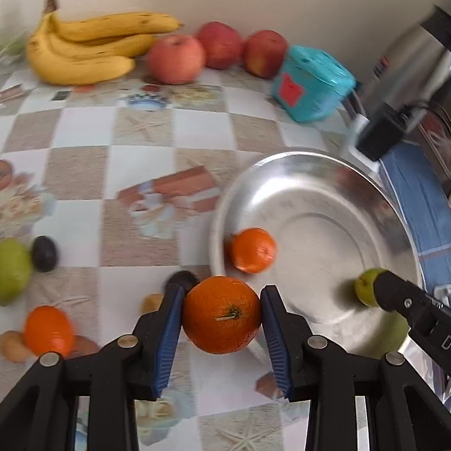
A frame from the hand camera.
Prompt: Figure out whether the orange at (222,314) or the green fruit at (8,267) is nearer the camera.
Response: the orange

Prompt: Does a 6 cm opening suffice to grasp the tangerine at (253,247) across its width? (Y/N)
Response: Y

